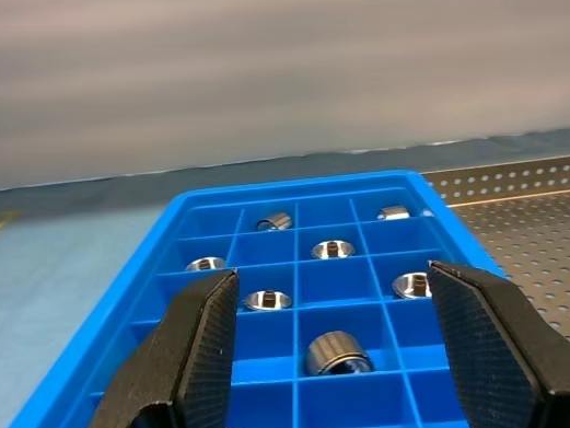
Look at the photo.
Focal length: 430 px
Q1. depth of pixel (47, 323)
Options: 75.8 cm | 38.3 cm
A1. 38.3 cm

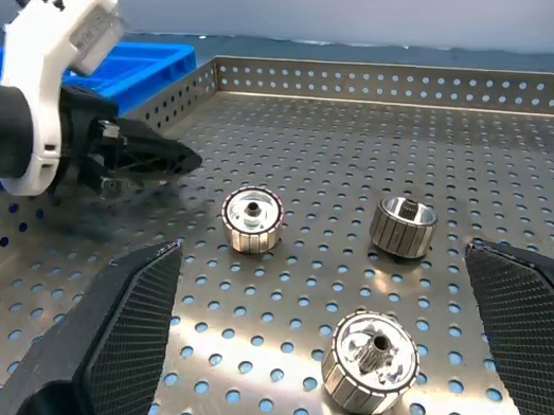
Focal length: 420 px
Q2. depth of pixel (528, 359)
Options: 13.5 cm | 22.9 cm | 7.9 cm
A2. 7.9 cm

